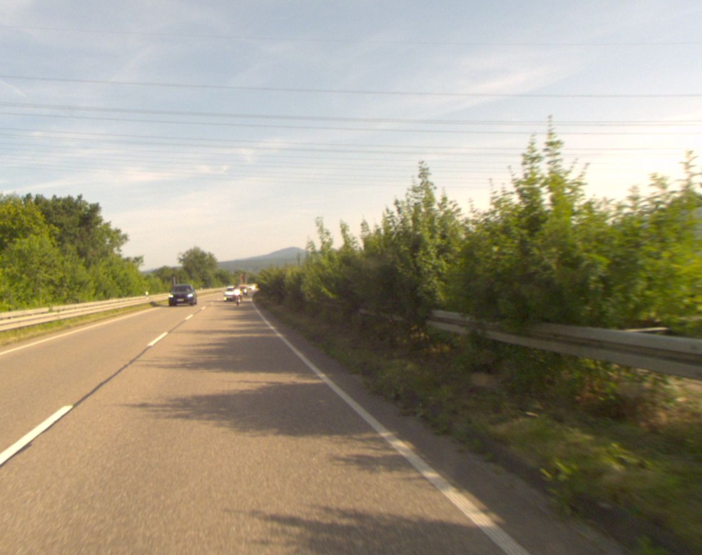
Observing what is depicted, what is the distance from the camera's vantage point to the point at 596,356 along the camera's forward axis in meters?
5.83

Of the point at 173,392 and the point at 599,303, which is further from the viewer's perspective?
the point at 173,392

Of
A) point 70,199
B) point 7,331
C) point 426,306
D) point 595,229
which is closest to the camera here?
point 595,229

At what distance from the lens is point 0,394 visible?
834cm

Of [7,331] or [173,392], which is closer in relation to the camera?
[173,392]

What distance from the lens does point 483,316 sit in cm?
677

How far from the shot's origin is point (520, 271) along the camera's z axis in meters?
6.25

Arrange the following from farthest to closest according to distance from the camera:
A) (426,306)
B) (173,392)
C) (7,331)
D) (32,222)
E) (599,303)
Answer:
(32,222) → (7,331) → (426,306) → (173,392) → (599,303)

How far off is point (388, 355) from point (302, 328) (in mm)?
7384

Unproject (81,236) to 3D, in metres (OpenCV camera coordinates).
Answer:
(-37.19, -5.78, 72.31)

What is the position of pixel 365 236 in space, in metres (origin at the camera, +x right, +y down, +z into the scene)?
(0.20, -0.98, 14.22)

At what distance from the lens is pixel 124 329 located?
69.7 ft

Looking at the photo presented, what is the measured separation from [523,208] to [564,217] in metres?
0.44

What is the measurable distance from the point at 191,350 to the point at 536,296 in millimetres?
9941

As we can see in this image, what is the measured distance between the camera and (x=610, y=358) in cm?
554

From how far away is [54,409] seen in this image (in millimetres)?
7307

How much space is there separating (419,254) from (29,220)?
52257 mm

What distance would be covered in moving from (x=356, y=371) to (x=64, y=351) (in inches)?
348

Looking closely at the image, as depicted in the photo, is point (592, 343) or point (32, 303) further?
point (32, 303)

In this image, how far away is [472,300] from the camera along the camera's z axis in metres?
6.98

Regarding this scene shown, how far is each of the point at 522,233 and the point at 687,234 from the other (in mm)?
1364

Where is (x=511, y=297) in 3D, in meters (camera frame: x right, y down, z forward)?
(1.57, 0.22, 6.50)

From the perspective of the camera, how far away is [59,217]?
6667cm
